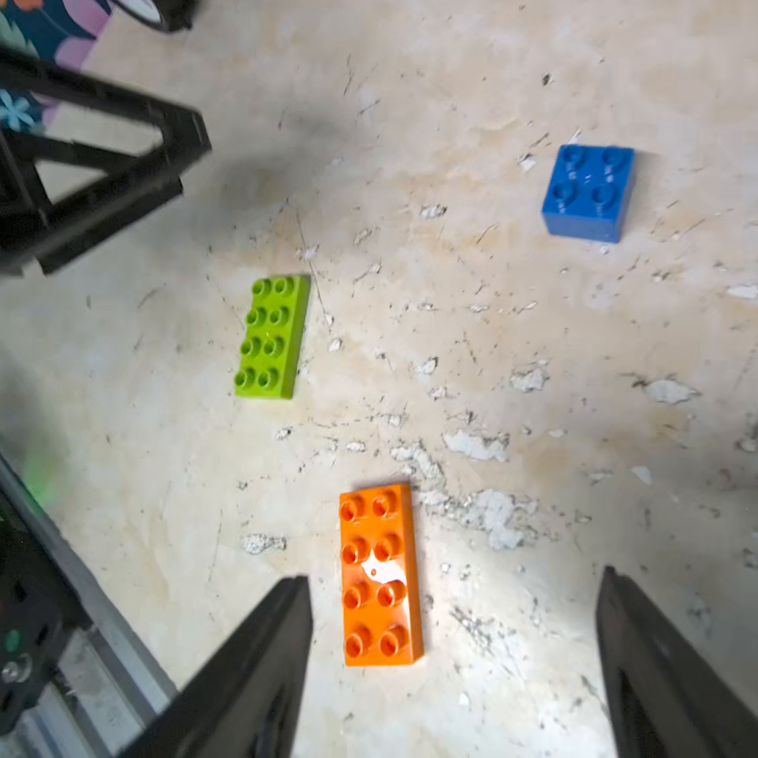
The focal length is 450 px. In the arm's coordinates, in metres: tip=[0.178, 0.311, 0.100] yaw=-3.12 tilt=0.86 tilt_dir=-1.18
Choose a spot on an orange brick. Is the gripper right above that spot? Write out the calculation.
Orange brick: at (381, 577)
Where the gripper would land: (530, 560)
Gap right in the image ≈ -0.061 m
Gap up in the image ≈ -0.009 m
Image right, in the arm's axes = (cos(yaw), sin(yaw)) = (cos(-3.12), sin(-3.12)) = (-1.000, -0.022)
Image up, in the arm's axes = (-sin(yaw), cos(yaw)) = (0.022, -1.000)
Move = gap right * image right + gap up * image up = -0.061 * (-1.000, -0.022) + (-0.009) * (0.022, -1.000) = (0.061, 0.010) m
Target = tip + move = (0.178, 0.311) + (0.061, 0.010) = (0.239, 0.321) m
Distance to move = sqrt(0.061^2 + 0.010^2) = 0.062 m
Lined up (within 0.02 m)? 0.062 >= 0.02, so no
